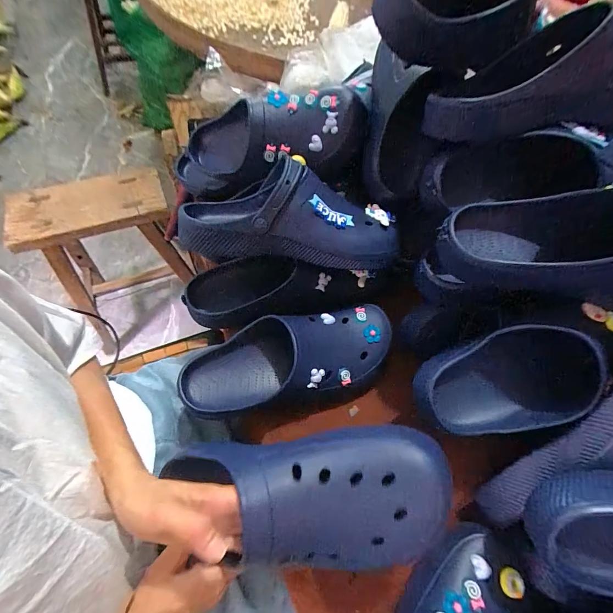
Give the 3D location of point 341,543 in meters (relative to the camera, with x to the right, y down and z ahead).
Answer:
(0.030, 0.201, 0.282)

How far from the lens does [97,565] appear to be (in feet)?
0.819

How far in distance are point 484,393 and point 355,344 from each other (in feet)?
0.531

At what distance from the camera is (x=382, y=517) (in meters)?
0.270

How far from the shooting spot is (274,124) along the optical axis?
0.465 m

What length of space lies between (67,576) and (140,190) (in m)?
0.845

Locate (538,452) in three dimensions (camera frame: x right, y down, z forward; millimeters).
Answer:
(236, 148, 338)

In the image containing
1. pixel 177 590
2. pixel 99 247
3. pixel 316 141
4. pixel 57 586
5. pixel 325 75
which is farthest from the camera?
pixel 99 247

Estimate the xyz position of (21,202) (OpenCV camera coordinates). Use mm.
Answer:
(-706, -258, 822)

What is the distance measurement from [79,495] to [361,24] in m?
0.800

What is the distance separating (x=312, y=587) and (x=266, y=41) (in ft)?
4.087

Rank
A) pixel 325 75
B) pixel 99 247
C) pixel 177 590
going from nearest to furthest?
pixel 177 590 < pixel 325 75 < pixel 99 247

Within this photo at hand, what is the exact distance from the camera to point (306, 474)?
11.03 inches

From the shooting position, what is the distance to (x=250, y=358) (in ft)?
1.530

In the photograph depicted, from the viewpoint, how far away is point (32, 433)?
0.246m

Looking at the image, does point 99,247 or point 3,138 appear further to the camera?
point 3,138

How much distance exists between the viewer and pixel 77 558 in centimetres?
23.6

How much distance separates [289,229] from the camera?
410 mm

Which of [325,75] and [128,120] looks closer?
[325,75]

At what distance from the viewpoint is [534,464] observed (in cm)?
33.9

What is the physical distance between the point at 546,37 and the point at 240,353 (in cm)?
52.7

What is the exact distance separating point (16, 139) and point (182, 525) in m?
2.484

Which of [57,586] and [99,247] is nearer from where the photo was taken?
[57,586]
